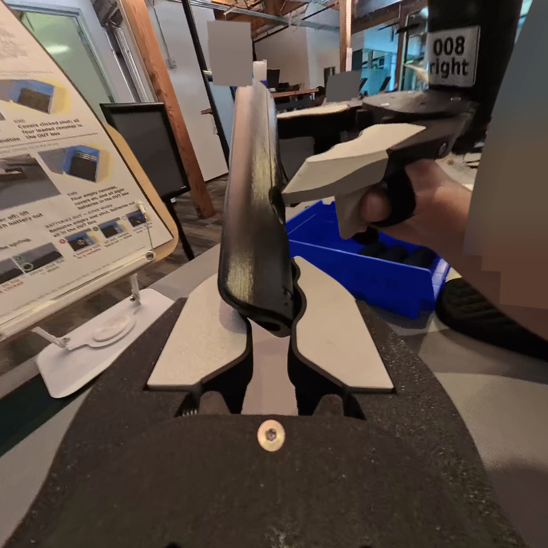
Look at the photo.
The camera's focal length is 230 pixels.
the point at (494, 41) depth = 5.2 inches
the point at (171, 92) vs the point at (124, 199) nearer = The point at (124, 199)
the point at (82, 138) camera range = 13.3 inches
